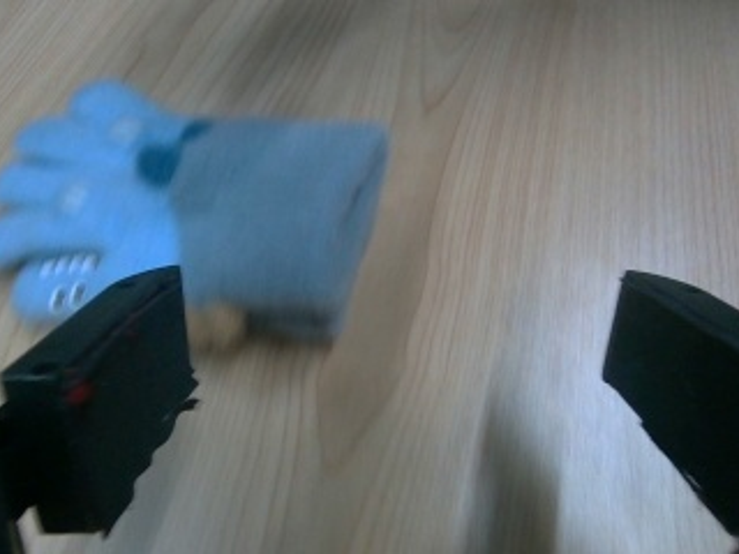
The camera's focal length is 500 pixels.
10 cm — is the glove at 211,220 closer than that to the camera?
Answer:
nope
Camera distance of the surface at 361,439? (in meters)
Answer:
0.128 m
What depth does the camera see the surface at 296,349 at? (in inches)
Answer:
5.6 in
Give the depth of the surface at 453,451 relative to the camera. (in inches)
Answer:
5.0 in
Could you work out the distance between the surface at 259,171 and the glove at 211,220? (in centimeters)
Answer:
1.9 cm
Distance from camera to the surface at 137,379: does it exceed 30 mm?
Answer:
yep
